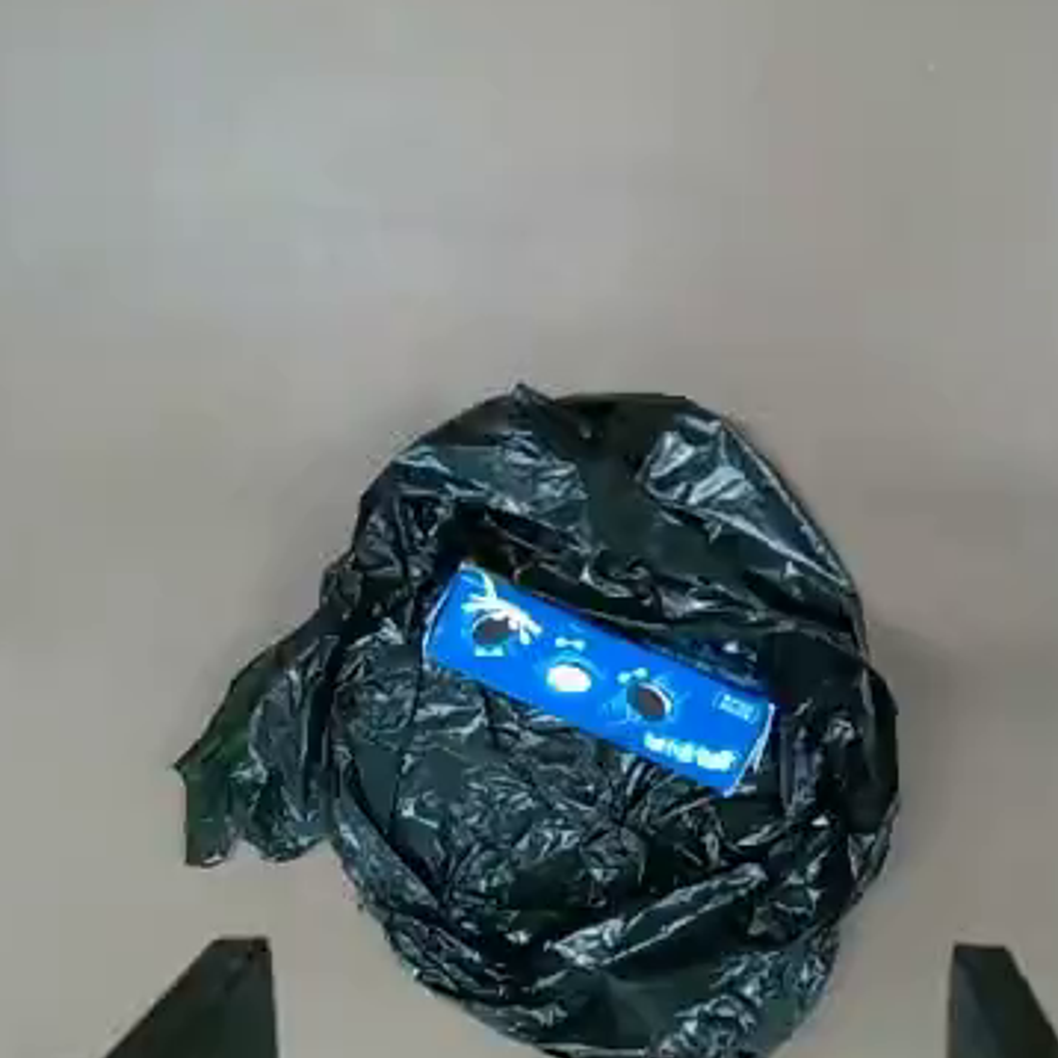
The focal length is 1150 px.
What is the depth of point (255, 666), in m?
0.62
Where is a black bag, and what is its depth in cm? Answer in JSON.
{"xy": [630, 920], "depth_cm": 65.5}
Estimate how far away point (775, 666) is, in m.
0.60
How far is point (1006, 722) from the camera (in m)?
0.65
